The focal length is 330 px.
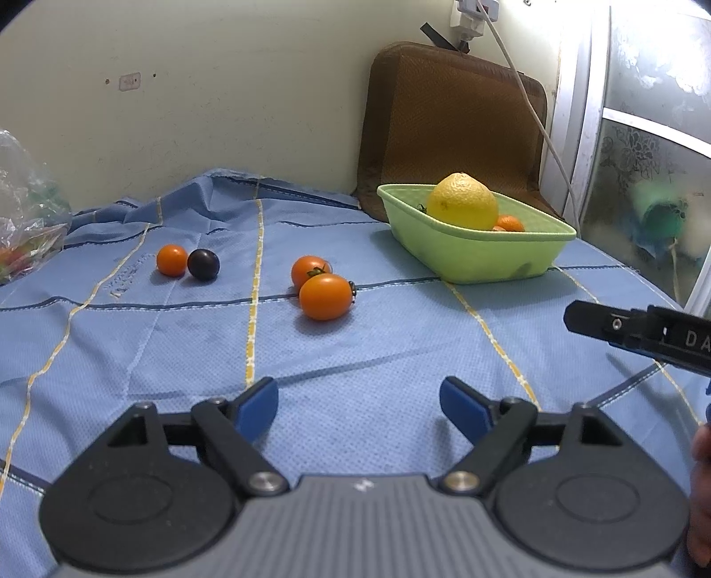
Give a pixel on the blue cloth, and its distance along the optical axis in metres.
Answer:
(378, 347), 0.201 metres

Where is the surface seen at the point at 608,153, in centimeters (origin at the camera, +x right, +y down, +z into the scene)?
(48.5, -30.2, 46.9)

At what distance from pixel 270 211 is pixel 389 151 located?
0.210 metres

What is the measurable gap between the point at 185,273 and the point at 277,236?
0.112m

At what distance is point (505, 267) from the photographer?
270mm

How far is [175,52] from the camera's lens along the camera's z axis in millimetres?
299

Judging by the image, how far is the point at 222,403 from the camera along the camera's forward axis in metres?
0.096

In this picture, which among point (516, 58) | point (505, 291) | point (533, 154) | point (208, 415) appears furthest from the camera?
point (533, 154)

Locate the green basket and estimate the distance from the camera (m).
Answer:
(485, 262), 0.258 m

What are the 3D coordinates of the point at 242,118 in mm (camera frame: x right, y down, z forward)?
(-171, -264, 392)

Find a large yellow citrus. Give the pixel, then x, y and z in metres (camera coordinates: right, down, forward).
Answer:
(465, 207), at (0.087, -0.084, 0.266)

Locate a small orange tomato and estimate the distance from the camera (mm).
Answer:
(171, 260), 247 mm

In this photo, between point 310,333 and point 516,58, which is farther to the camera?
point 516,58

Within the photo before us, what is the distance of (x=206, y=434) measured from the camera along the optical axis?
2.95 inches

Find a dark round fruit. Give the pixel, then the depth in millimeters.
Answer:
[203,264], 245 millimeters

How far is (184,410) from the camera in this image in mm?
146

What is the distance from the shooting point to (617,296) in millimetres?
289

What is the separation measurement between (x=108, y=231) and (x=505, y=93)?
0.658 metres

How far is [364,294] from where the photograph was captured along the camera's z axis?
253 millimetres

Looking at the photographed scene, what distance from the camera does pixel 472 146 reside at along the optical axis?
0.497m

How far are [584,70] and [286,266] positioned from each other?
0.695 m

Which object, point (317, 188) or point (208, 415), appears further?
point (317, 188)
